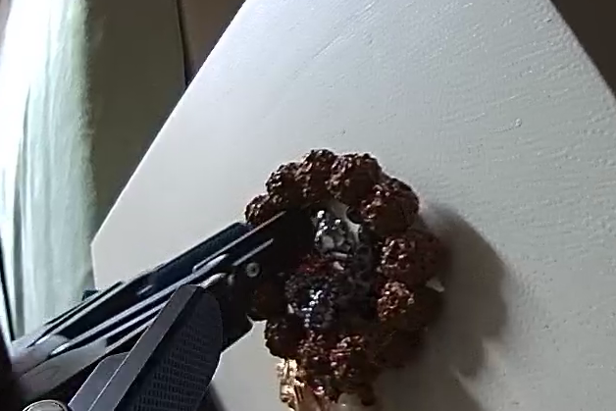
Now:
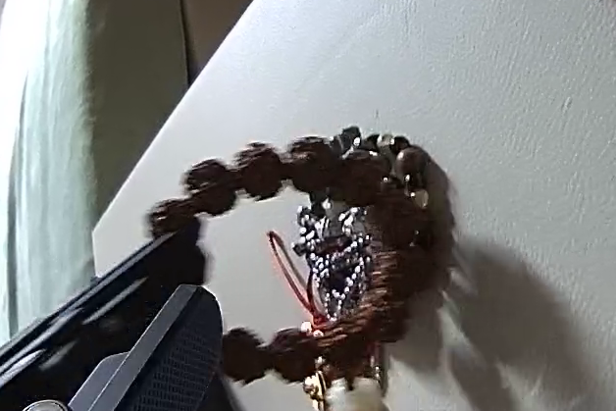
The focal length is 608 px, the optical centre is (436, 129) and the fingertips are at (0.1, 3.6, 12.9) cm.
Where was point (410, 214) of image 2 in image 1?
[379, 232]
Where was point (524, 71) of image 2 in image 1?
[479, 91]
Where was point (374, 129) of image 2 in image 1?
[344, 149]
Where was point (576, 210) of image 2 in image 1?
[527, 231]
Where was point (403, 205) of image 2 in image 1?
[373, 223]
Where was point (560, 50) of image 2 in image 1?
[512, 69]
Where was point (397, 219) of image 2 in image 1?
[368, 236]
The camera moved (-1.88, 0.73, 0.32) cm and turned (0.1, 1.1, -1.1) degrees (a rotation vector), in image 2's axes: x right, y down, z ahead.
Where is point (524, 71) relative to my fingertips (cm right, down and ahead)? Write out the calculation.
Same point in image 1: (479, 91)
Lens distortion: small
With the camera's turn undone = (479, 91) rotated by (-0.1, -1.1, 1.1) degrees = (468, 93)
Disparity in x = 468 - 524 = -56 px
Pixels from centre = 468 - 436 = 32 px
Depth = (focal length × move right - pixels from centre × move ahead) / disparity = (608 × (-1.88) - 32 × 0.32) / (-56) = (-1143.04 - 10.24) / (-56) = -1153.28 / (-56) = 20.6 cm
Right of the camera = (x - centre x) × depth / focal length = (524 - 436) × 20.6 / 608 = 3.0 cm
Down from the camera = (y - centre y) × depth / focal length = (71 - 129) × 20.6 / 608 = -2.0 cm
Offset = (right, down, depth) - fingertips = (3.0, -2.0, 20.6) - (0.1, 3.6, 12.9) = (2.9, -5.6, 7.7) cm
Would closing now pinch that exact spot? no
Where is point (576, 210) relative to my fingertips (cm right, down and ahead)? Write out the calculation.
Same point in image 1: (527, 231)
Lens distortion: small
With the camera's turn undone = (527, 231) rotated by (-0.1, -1.1, 1.1) degrees = (513, 233)
Disparity in x = 513 - 576 = -63 px
Pixels from centre = 513 - 436 = 77 px
Depth = (focal length × move right - pixels from centre × move ahead) / disparity = (608 × (-1.88) - 77 × 0.32) / (-63) = (-1143.04 - 24.64) / (-63) = -1167.68 / (-63) = 18.5 cm
Right of the camera = (x - centre x) × depth / focal length = (576 - 436) × 18.5 / 608 = 4.3 cm
Down from the camera = (y - centre y) × depth / focal length = (210 - 129) × 18.5 / 608 = 2.5 cm
Offset = (right, down, depth) - fingertips = (4.3, 2.5, 18.5) - (0.1, 3.6, 12.9) = (4.2, -1.1, 5.6) cm
Would closing now pinch that exact spot? no
